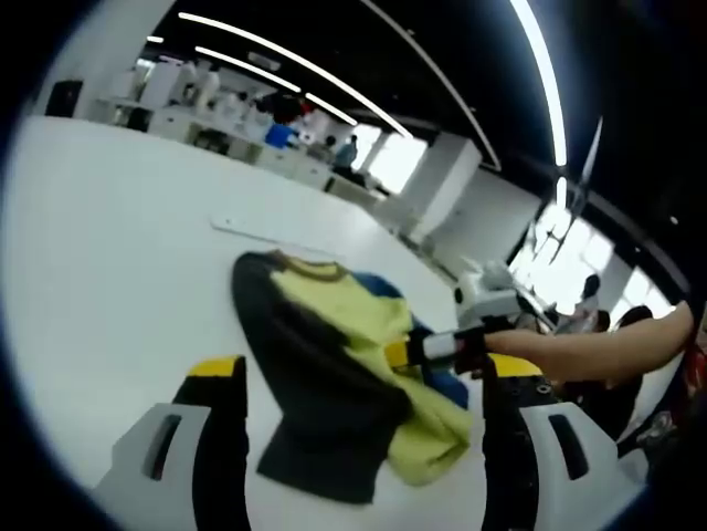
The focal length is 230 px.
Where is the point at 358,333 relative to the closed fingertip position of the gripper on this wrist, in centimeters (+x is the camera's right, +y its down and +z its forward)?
(-0.2, 2.4, 10.4)

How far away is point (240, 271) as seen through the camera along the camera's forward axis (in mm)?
254

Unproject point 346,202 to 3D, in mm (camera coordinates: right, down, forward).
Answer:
(-82, -280, 1142)

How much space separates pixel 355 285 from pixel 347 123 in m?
6.424

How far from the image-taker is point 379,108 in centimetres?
452.5

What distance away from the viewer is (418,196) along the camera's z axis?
4251 mm

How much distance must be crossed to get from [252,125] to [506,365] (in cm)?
242.2

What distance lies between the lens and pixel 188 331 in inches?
6.30

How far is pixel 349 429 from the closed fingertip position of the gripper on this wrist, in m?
0.091

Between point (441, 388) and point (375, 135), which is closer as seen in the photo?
point (441, 388)

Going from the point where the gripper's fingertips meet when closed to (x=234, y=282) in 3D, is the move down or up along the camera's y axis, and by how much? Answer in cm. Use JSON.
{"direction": "up", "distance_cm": 2.4}

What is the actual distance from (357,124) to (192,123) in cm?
511.4

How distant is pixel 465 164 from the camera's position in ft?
12.915

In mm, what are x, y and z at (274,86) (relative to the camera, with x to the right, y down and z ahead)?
(-2355, -4599, 4690)

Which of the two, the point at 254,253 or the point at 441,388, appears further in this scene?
the point at 254,253

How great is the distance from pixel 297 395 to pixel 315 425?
0.031 metres

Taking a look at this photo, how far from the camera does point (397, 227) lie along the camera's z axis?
109.13 inches

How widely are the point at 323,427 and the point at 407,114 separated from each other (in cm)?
552.7

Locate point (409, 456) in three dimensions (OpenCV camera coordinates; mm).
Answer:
(40, 171, 148)

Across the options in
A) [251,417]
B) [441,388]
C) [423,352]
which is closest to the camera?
[251,417]

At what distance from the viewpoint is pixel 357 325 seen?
0.306 m

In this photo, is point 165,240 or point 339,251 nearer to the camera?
point 165,240

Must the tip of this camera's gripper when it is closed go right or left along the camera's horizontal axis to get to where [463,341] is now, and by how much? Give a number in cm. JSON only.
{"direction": "right", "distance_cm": 10.4}

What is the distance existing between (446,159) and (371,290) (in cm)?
430.6

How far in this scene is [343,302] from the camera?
338mm

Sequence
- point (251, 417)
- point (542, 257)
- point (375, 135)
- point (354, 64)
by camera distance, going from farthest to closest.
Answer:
point (375, 135)
point (354, 64)
point (542, 257)
point (251, 417)

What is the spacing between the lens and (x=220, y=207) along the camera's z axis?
38.6 cm
